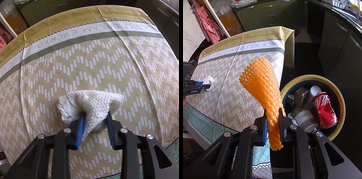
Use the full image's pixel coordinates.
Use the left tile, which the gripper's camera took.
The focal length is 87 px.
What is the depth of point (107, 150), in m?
0.118
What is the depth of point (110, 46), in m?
0.157
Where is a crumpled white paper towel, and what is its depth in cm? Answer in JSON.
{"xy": [91, 102], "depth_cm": 10.7}
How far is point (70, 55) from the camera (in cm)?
15.3
